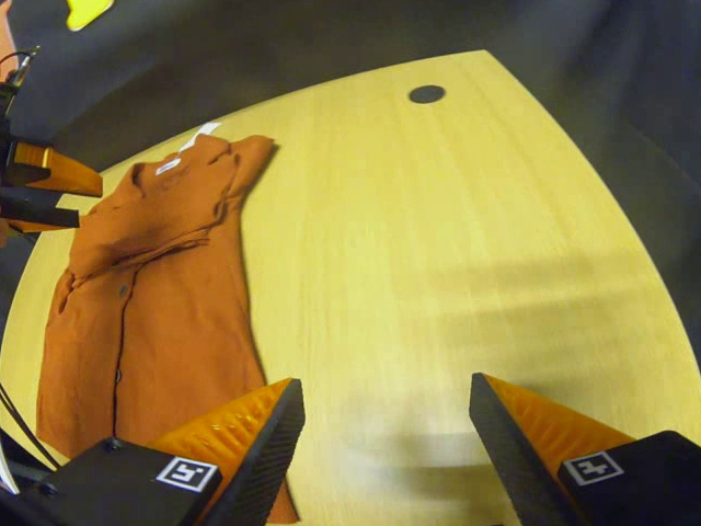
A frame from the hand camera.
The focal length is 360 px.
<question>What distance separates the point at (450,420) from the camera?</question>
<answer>223 millimeters</answer>
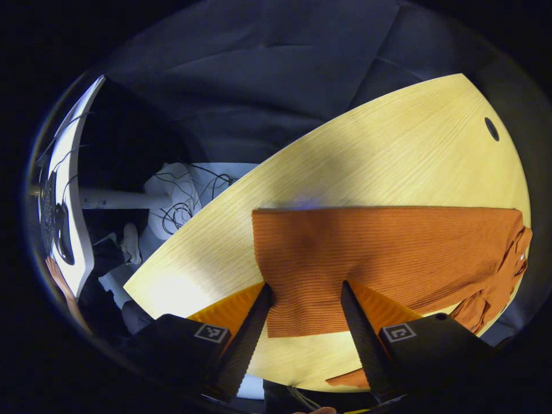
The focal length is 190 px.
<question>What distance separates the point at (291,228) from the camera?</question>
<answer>133 millimeters</answer>
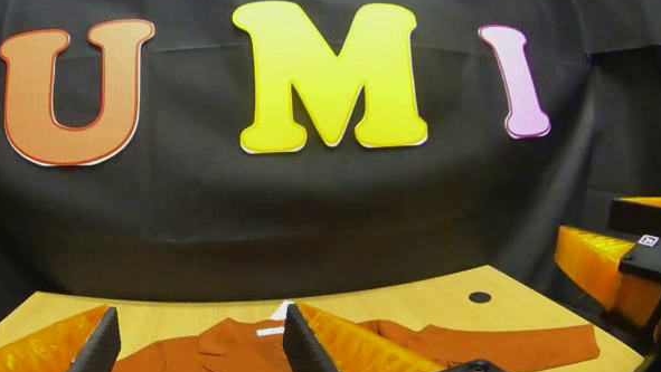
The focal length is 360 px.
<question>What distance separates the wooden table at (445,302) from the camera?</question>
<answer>668 millimeters</answer>
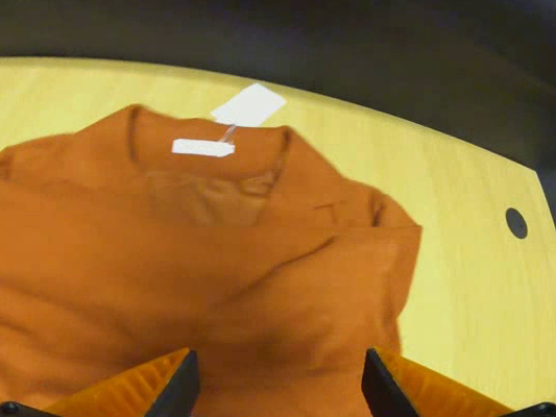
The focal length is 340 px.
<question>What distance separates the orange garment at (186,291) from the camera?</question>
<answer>275 millimeters</answer>
